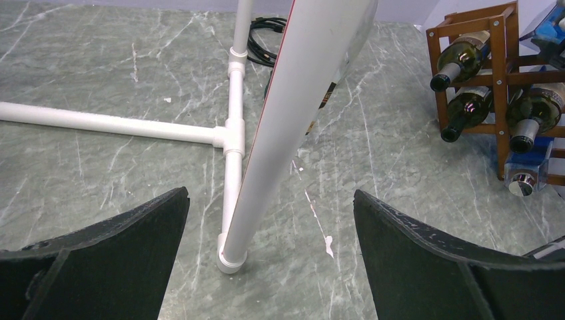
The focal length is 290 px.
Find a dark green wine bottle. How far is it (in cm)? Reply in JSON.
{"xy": [470, 106], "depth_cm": 56.1}
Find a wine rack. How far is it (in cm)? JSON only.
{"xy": [495, 19], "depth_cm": 48.2}
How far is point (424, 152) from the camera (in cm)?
59.9
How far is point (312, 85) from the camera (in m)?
0.117
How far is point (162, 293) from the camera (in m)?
0.117
